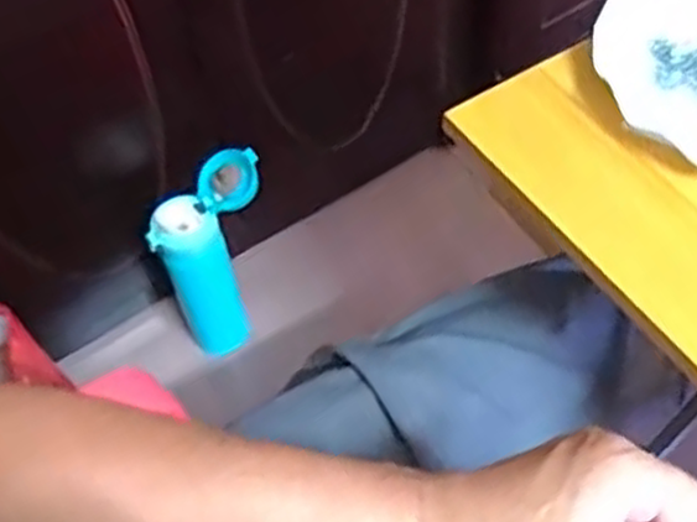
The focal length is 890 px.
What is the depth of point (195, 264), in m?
0.908
